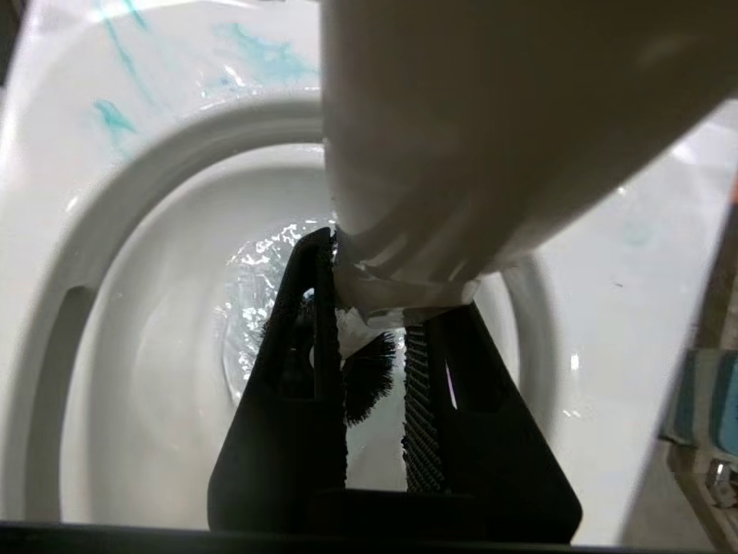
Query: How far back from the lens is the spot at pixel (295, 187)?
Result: Around 364 mm.
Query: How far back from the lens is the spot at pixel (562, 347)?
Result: Around 283 mm.
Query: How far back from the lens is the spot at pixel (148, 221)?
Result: Around 326 mm.
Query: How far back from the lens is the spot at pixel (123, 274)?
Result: Around 329 mm.
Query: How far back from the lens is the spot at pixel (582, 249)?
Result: Around 282 mm.
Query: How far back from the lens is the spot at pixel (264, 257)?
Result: Around 419 mm.
